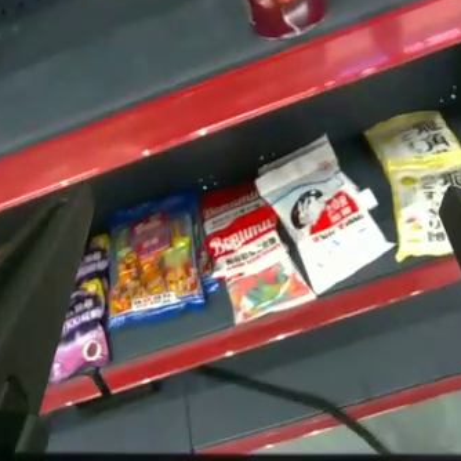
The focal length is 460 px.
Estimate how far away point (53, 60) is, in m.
0.48
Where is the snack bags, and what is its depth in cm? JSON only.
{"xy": [250, 240], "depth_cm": 73.2}
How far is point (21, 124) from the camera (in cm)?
40.4
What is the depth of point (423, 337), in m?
1.00
